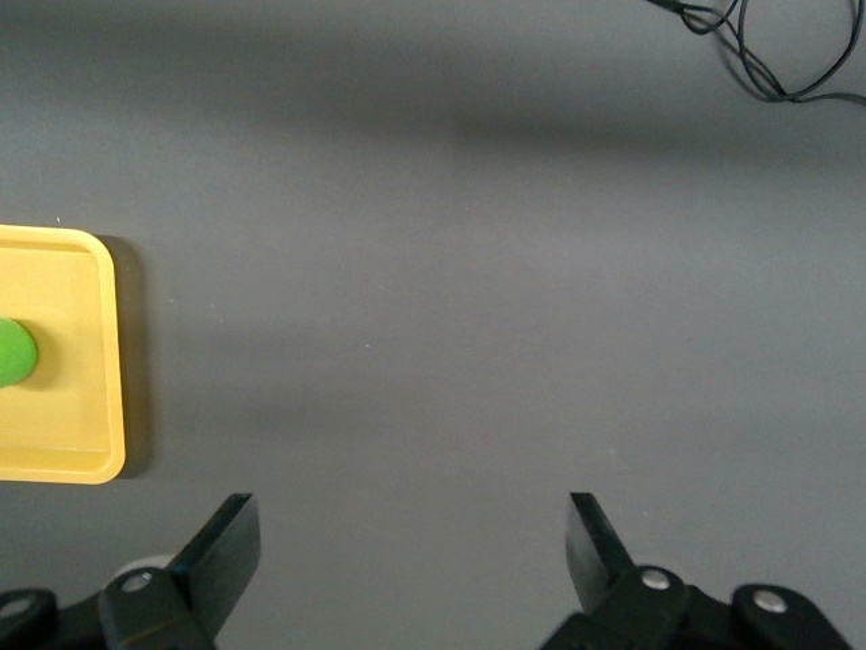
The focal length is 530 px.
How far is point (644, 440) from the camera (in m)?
0.57
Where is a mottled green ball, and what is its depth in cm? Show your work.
Pixel: (19, 352)
Edges: (18, 324), (18, 382)
Size in the image = 382 - 324 = 58 px
Physical size ~ 5.9 cm
Depth = focal length * physical size / size in the image = 530 * 5.9 / 58 = 53.9 cm
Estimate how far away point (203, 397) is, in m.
0.56
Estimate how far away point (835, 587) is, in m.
0.61
